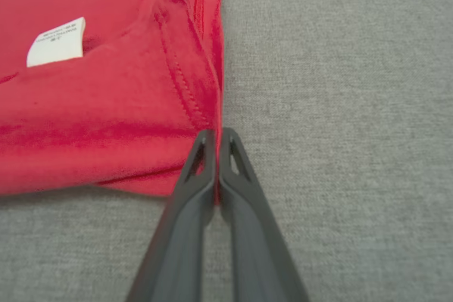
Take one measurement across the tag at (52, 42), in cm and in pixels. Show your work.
Actual size ~ 2.8 cm
Edges: (30, 47), (82, 36)
Size in the image = sqrt((82 - 30)**2 + (47 - 36)**2) = 53 px
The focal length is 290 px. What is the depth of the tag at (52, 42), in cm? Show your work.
Distance = focal length * actual size / size in the image = 290 * 2.8 / 53 = 15.3 cm
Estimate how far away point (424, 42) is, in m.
0.156
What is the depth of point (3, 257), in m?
0.107
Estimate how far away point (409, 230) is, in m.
0.102
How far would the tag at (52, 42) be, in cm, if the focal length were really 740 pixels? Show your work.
Distance = focal length * actual size / size in the image = 740 * 2.8 / 53 = 39.1 cm
